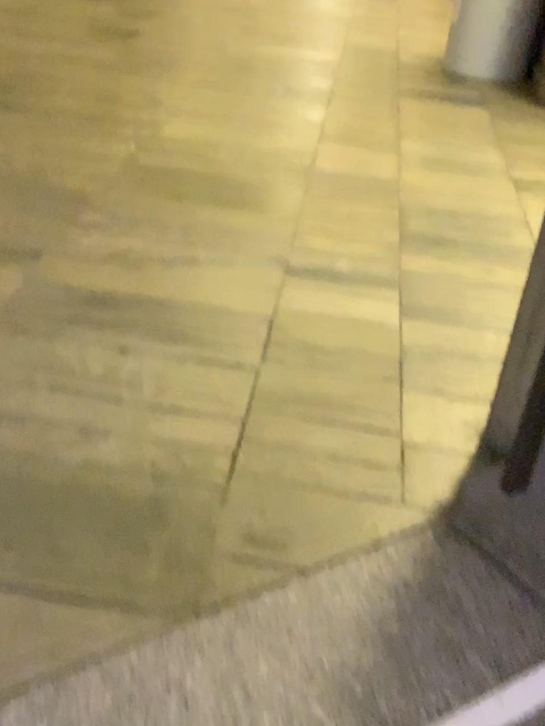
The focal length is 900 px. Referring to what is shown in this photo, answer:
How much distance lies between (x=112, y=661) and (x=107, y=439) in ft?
1.66

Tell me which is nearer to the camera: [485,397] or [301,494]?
[301,494]

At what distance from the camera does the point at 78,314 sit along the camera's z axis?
2.02 metres

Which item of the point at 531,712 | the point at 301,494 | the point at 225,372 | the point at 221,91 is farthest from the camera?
the point at 221,91

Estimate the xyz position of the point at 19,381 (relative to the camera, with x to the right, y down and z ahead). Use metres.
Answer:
(-0.50, 0.04, 1.75)

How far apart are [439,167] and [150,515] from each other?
2.28 metres

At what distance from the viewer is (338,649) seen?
1.26 meters

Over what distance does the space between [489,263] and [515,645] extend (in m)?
1.47

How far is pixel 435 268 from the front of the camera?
2.51 m

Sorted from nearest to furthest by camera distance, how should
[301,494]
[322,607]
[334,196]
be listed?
[322,607] < [301,494] < [334,196]

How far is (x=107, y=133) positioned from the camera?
10.7ft

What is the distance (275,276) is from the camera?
2.34 metres

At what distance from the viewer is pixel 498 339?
85.9 inches

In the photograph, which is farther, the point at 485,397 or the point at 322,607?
the point at 485,397

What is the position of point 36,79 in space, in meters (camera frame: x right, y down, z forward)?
(-1.02, -1.23, 3.86)

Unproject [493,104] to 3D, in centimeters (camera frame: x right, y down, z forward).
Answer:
(107, -125, 438)

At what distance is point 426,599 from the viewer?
1.36 metres

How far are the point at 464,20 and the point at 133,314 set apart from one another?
349 centimetres

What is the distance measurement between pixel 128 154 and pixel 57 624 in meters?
2.14

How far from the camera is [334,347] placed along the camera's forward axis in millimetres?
2037

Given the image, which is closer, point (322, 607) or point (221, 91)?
point (322, 607)

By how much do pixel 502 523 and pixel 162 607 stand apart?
22.2 inches

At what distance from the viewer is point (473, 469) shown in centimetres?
161
